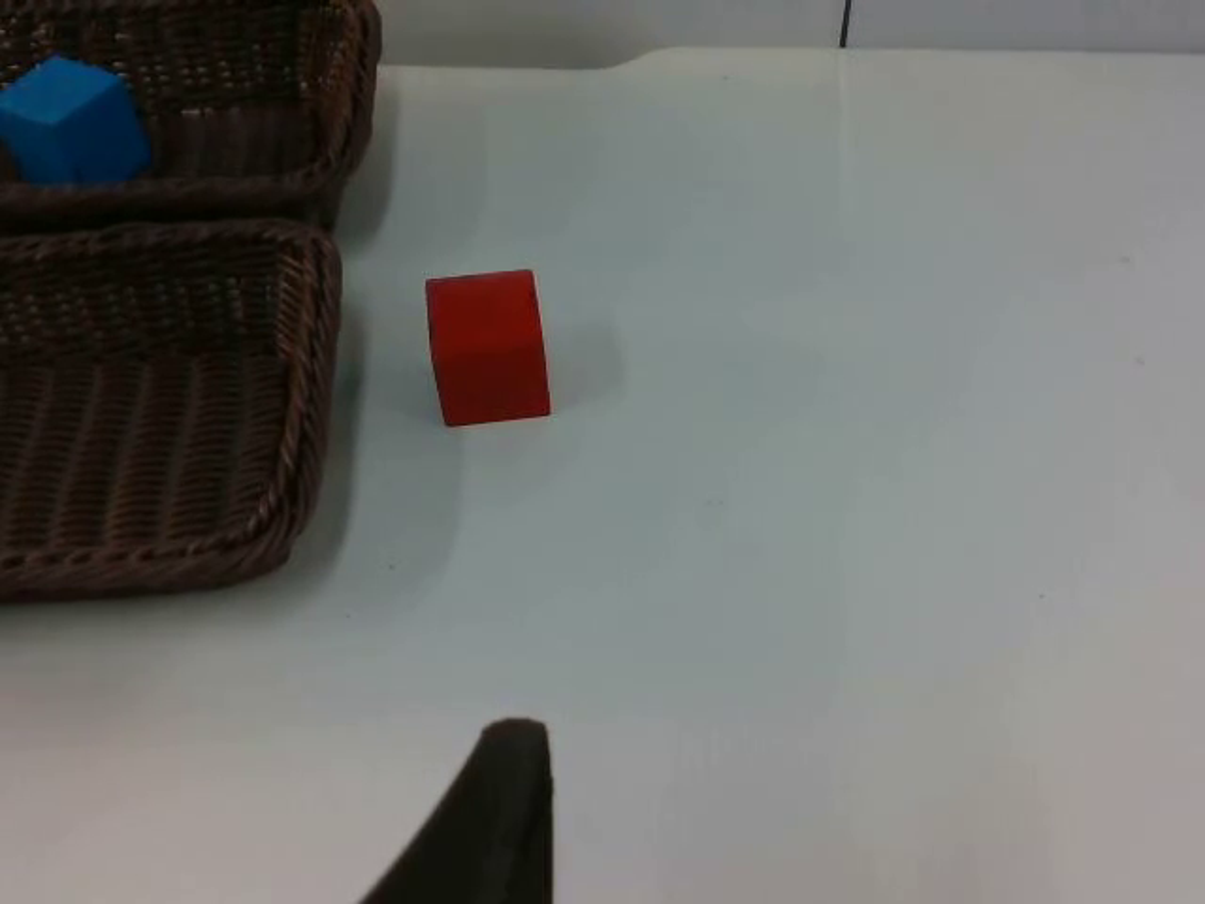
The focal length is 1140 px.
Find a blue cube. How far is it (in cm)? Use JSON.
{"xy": [68, 117], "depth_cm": 57.5}
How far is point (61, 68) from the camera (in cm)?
60.0
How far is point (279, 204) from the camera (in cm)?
54.0
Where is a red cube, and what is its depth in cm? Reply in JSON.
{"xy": [482, 319], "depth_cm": 49.8}
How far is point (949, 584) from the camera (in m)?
0.462
